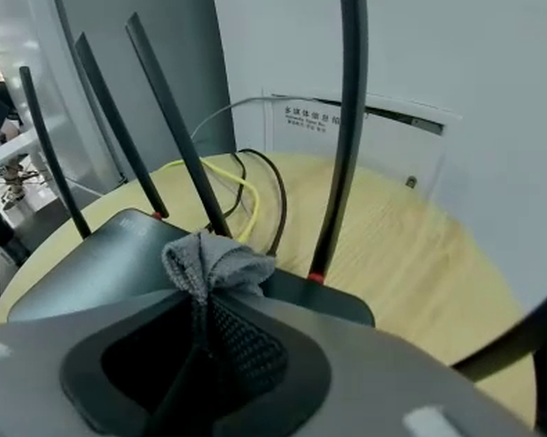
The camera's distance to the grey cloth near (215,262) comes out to 10.6 cm.
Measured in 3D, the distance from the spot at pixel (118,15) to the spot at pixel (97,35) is 6.5 cm.
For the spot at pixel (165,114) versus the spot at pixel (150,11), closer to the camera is the spot at pixel (165,114).
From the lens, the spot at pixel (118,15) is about 19.6 cm away.
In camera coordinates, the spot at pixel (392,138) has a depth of 28.4 cm.
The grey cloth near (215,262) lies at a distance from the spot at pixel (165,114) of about 9.9 cm.
